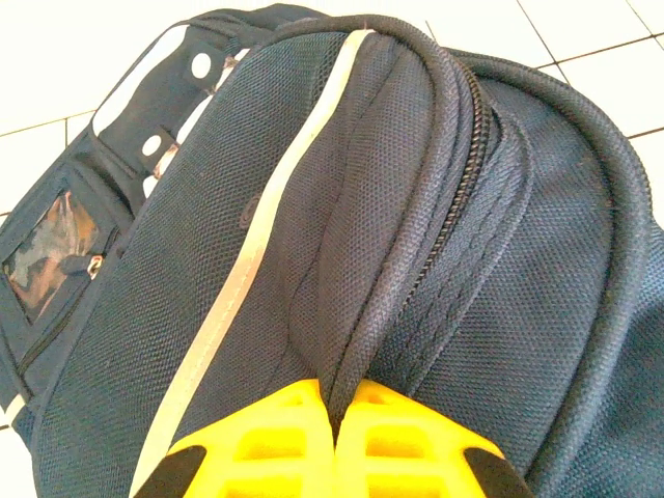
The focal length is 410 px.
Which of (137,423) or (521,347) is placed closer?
(521,347)

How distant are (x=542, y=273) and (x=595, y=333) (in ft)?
0.052

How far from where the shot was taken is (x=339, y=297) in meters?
0.084

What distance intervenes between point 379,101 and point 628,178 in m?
0.058

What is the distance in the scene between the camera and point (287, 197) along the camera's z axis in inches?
4.27

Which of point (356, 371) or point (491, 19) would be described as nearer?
point (356, 371)

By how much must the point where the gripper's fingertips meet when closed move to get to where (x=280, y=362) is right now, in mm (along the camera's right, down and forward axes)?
(-14, -6, 10)

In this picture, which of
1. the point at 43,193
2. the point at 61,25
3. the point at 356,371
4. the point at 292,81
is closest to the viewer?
the point at 356,371

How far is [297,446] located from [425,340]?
36mm

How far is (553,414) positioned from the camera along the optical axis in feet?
0.273

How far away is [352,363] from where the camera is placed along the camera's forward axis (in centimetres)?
7.9

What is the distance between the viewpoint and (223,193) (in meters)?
0.123

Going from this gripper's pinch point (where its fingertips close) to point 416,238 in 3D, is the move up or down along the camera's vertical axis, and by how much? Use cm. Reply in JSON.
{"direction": "up", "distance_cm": 3.7}

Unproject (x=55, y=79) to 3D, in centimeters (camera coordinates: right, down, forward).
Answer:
(-29.1, -18.2, 43.0)

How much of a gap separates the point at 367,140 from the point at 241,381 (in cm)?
7.0

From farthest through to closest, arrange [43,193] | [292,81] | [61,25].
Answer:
[61,25]
[43,193]
[292,81]

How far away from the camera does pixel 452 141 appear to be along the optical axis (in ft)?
0.283

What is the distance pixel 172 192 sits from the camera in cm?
13.3

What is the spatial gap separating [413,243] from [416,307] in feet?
0.053

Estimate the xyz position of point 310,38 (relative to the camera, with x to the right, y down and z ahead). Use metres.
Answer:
(-0.006, -0.061, 0.117)

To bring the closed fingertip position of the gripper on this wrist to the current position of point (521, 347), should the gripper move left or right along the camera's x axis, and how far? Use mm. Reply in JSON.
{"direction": "right", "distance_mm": 40}

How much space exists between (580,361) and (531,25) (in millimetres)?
453

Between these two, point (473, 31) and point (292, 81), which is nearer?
point (292, 81)

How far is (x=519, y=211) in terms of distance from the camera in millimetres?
94

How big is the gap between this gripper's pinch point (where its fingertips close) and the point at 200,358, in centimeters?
4.6

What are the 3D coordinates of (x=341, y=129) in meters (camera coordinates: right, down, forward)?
(0.003, -0.030, 0.102)

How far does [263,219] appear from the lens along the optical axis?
115 mm
